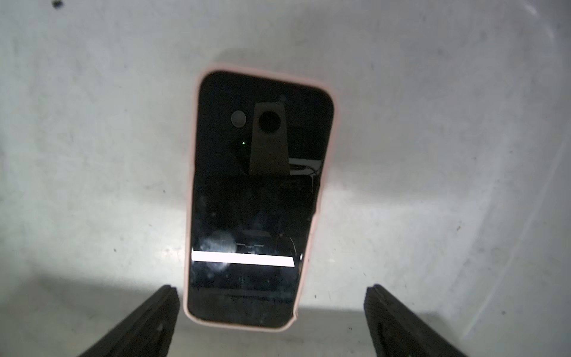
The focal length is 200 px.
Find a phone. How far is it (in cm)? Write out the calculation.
Pixel: (257, 198)
Edge pixels: (191, 194), (318, 209)
Size in pixels = sqrt((318 - 191)^2 + (209 - 194)^2) = 128 px
Real size: about 7.5 cm
Depth = focal length * real size / size in pixels = 200 * 7.5 / 128 = 11.7 cm
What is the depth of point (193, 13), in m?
0.10
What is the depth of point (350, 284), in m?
0.14
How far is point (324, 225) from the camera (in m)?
0.13
